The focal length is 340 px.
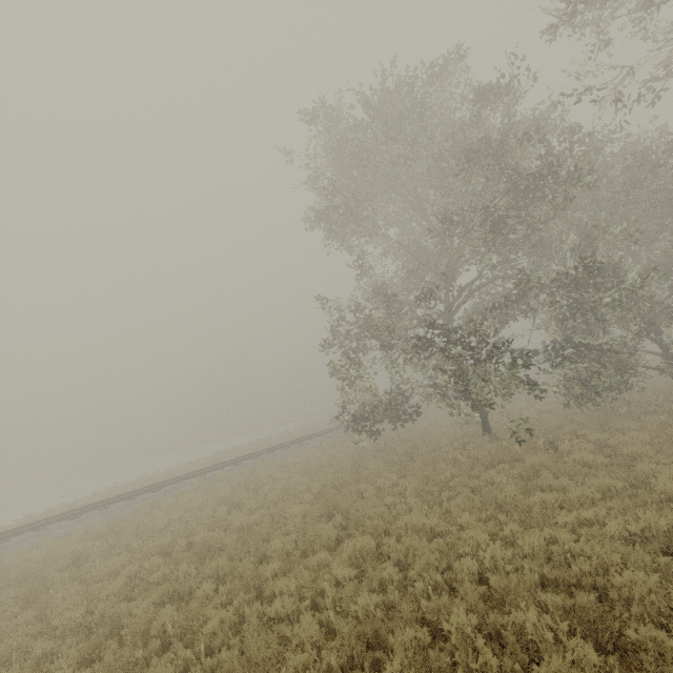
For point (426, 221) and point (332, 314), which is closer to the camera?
point (332, 314)

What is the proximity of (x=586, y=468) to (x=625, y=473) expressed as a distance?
3.42ft

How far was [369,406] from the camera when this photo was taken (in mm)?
16375

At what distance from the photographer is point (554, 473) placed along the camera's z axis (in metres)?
9.67

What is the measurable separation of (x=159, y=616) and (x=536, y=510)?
26.0ft

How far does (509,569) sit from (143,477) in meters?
28.9

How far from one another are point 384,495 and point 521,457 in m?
5.17

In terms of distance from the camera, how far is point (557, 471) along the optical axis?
9445 mm

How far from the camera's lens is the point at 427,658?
183 inches

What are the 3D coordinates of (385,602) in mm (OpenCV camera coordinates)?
(854, 4639, 5879)

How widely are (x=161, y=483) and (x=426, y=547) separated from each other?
1936 cm

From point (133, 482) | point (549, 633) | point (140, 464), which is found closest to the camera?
point (549, 633)

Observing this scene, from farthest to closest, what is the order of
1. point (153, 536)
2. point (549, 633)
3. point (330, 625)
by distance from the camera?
point (153, 536)
point (330, 625)
point (549, 633)

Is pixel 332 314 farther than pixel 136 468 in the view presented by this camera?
No

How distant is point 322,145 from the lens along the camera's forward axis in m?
16.2

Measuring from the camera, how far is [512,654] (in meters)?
4.18

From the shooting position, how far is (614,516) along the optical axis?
6.86 meters

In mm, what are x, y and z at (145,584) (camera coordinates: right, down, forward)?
(-4662, 6048, 8219)

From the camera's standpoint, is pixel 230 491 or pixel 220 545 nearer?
pixel 220 545
